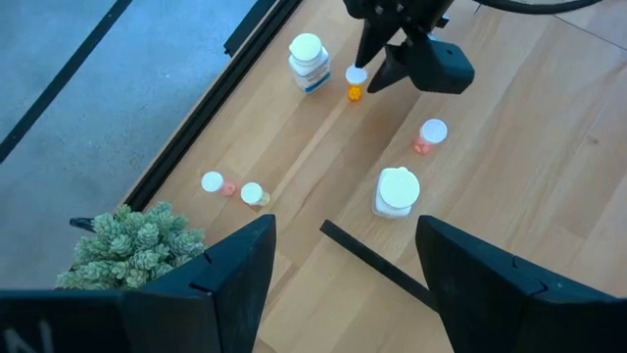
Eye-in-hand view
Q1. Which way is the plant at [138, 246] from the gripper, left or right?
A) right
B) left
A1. B)

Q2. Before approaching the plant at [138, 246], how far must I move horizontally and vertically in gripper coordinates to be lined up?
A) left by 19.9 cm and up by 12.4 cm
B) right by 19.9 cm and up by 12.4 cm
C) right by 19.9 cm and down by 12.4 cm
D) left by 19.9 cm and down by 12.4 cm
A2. D)

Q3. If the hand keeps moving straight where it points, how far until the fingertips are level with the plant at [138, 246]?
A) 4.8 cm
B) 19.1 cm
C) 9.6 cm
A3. B)

